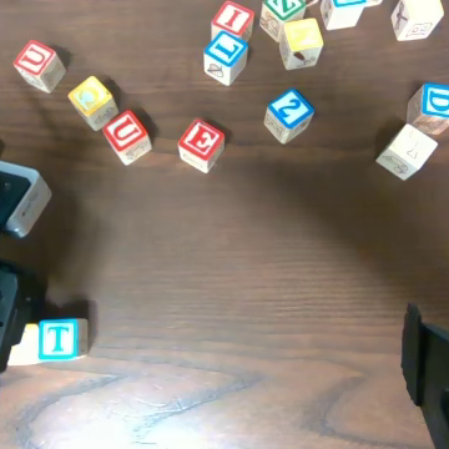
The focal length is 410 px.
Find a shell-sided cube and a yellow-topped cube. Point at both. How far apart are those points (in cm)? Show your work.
Shell-sided cube: pixel (91, 97), depth ≈ 35.8 cm
Yellow-topped cube: pixel (299, 45), depth ≈ 36.2 cm
Difference across the image ≈ 19.2 cm
Depth difference = 36.2 − 35.8 = 0.4 cm
Distance = √(difference across the image² + depth difference²) = √(19.2² + 0.4²) = 19.2 cm
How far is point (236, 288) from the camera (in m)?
0.342
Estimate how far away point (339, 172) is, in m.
0.363
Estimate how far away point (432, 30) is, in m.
0.396
